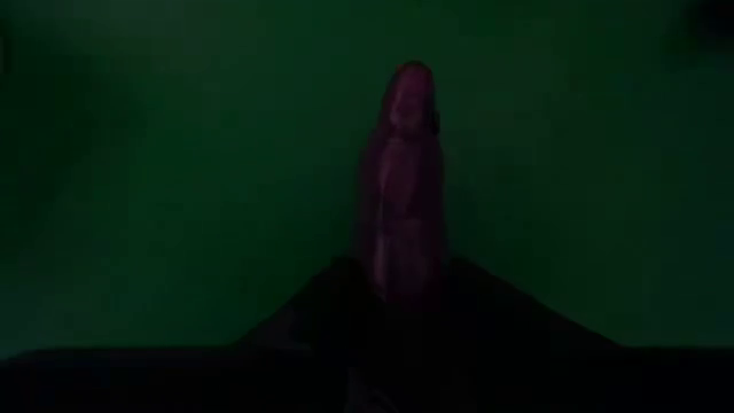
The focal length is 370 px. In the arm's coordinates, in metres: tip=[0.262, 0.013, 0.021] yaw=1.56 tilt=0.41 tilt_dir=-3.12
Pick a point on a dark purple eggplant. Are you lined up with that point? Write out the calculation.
Dark purple eggplant: at (400, 196)
Where the gripper would land: (404, 274)
Offset right in the image: about -0.001 m
Offset up in the image: about 0.021 m
Image right, in the arm's axes = (cos(yaw), sin(yaw)) = (cos(1.56), sin(1.56)) = (0.011, 1.000)
Image up, in the arm's axes = (-sin(yaw), cos(yaw)) = (-1.000, 0.011)
Move = offset right * image right + offset up * image up = -0.001 * (0.011, 1.000) + 0.021 * (-1.000, 0.011) = (-0.021, -0.001) m
Target = tip + move = (0.262, 0.013) + (-0.021, -0.001) = (0.241, 0.012) m
Distance to move = sqrt((-0.021)^2 + (-0.001)^2) = 0.021 m
Lined up (within 0.02 m)? 0.021 >= 0.02, so no
